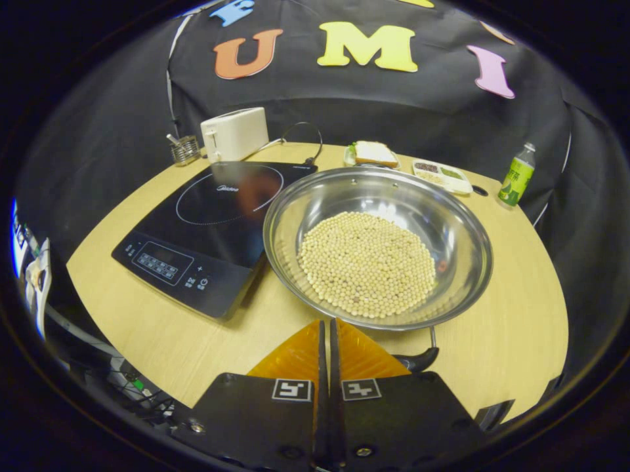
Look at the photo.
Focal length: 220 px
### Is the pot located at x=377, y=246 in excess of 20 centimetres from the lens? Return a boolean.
True

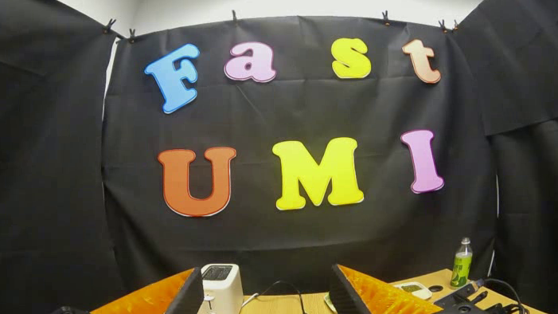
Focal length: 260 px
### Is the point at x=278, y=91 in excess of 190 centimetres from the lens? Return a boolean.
False

